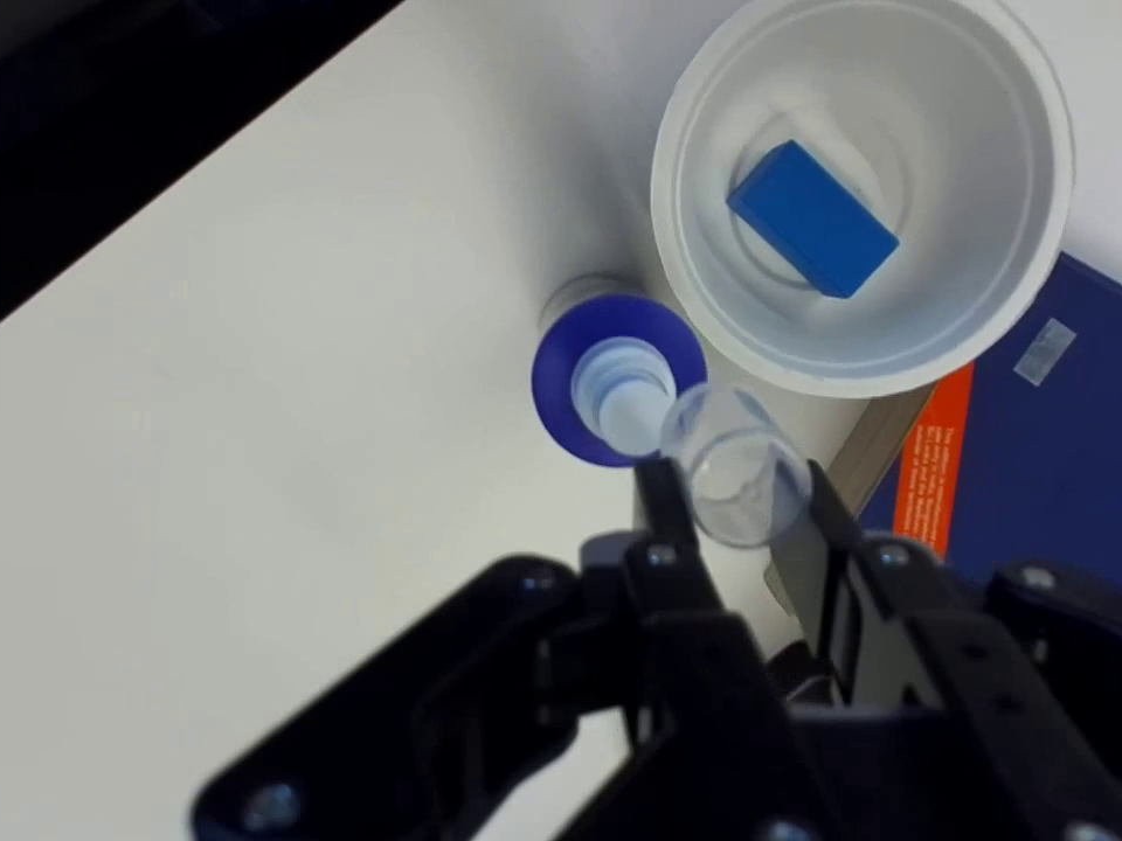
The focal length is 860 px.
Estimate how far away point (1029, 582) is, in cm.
11.9
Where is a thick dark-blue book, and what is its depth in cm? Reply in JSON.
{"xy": [1105, 457], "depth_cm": 36.4}
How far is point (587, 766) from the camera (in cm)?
44.5
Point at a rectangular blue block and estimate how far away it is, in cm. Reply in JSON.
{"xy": [792, 202], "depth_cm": 35.2}
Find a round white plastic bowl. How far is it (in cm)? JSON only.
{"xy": [907, 85], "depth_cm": 35.2}
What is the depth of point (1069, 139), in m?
0.32
